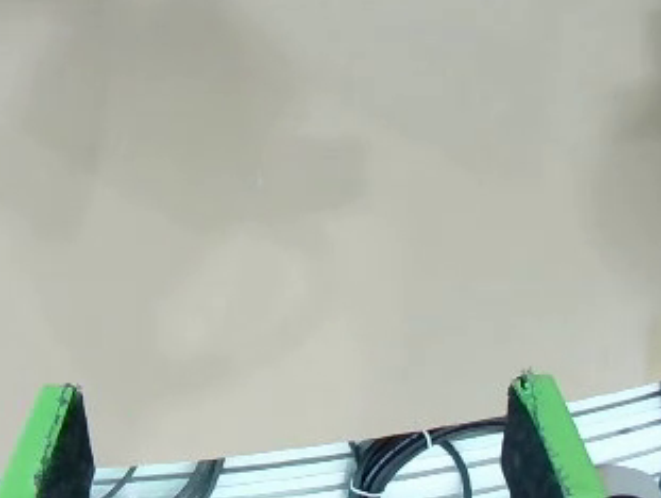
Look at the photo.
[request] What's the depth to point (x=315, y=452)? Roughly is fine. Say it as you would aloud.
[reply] fifty-five centimetres
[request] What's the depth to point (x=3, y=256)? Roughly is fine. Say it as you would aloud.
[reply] thirty-two centimetres
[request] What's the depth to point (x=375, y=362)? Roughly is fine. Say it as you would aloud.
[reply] thirty-six centimetres
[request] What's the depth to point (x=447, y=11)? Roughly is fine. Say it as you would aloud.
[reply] thirty centimetres
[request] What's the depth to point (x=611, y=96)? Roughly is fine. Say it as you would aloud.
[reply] thirty-two centimetres
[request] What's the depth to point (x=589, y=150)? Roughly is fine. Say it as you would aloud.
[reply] thirty-three centimetres
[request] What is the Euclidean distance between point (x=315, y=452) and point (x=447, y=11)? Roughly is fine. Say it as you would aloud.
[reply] thirty-six centimetres
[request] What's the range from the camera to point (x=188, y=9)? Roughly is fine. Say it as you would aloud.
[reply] twenty-nine centimetres
